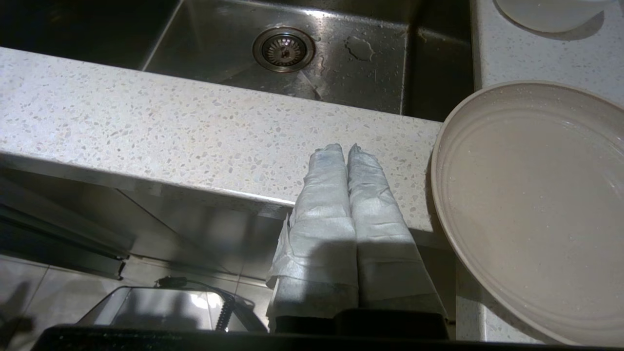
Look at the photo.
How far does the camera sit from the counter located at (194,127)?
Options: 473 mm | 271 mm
271 mm
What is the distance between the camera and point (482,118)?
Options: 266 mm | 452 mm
266 mm
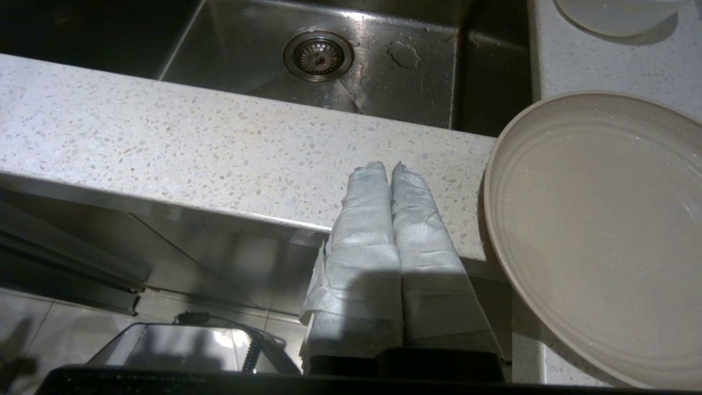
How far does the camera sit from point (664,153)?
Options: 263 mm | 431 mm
263 mm
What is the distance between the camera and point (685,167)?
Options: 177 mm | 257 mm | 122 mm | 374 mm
257 mm
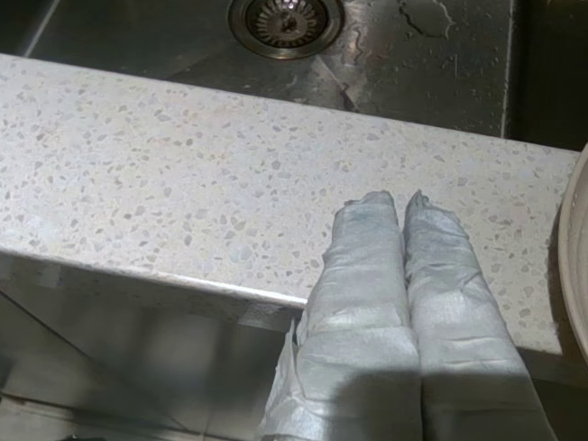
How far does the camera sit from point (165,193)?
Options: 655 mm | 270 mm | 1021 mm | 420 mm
270 mm
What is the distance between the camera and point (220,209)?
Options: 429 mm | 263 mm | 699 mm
263 mm
